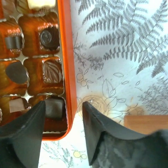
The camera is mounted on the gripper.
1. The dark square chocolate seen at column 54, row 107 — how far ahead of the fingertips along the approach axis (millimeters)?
around 22 millimeters
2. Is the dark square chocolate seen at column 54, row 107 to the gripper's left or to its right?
left
